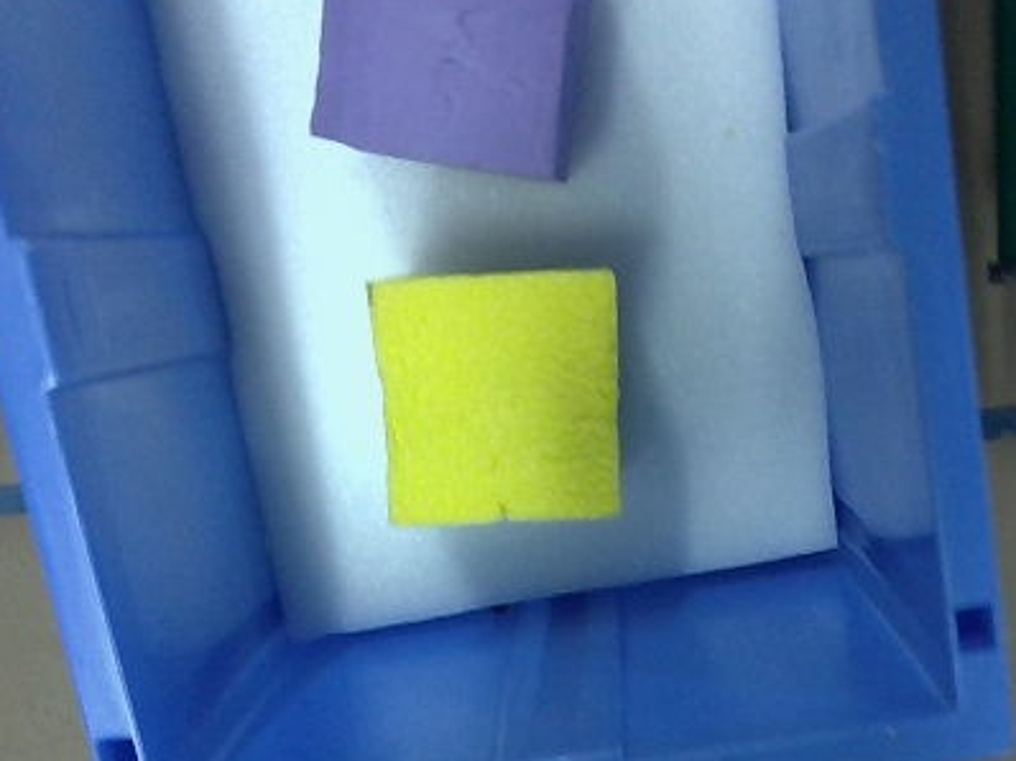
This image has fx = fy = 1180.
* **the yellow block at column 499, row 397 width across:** 6.1 centimeters
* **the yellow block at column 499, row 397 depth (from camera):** 30.5 centimeters
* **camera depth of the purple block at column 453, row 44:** 30.0 centimeters
